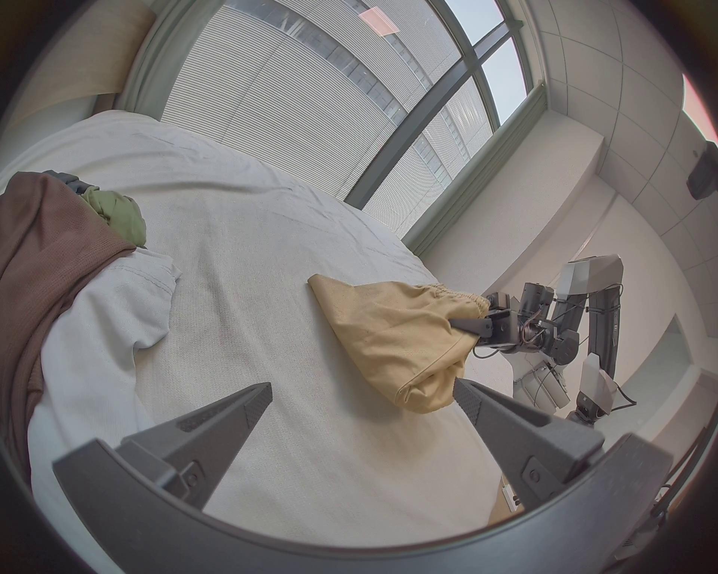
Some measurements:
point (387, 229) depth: 1517mm.
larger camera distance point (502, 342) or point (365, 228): Point (365, 228).
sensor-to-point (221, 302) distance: 203mm.
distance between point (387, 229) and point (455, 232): 936mm.
